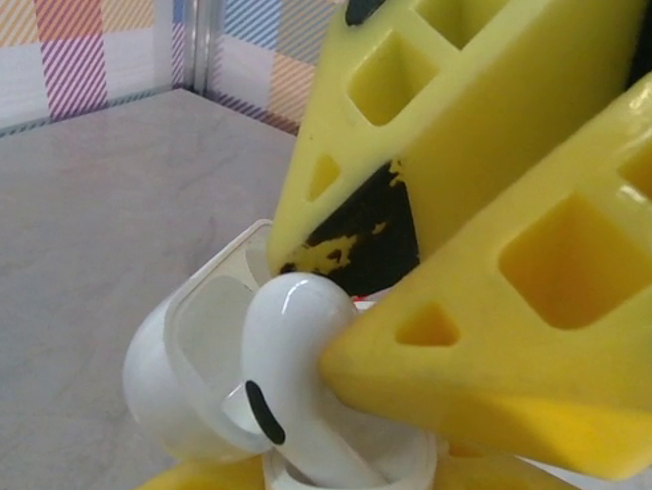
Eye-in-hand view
Q: depth from camera for the lid near (x=177, y=351)
A: 18mm
B: 55mm
C: 31mm
A: B
Q: Check: the point at (x=125, y=453) nearer than 200mm to camera?
A: No
B: Yes
A: A
Q: Compared with the point at (x=39, y=193), is the white earbud near (x=291, y=329) farther from the camera?
A: No
B: Yes
A: A
Q: What's the depth to the point at (x=482, y=173)?
A: 140mm
B: 69mm
A: B
Q: In terms of depth, which comes first from the camera: the point at (x=100, y=133) or the point at (x=237, y=328)?
A: the point at (x=237, y=328)
B: the point at (x=100, y=133)
A: A
Q: If I'm looking through this camera, how far away is the point at (x=311, y=187)?
A: 44mm
B: 98mm
C: 65mm
D: 29mm
A: C
Q: How far off is the point at (x=591, y=37) from whoever took this picture?
A: 61mm
B: 283mm
C: 131mm
D: 28mm
A: A
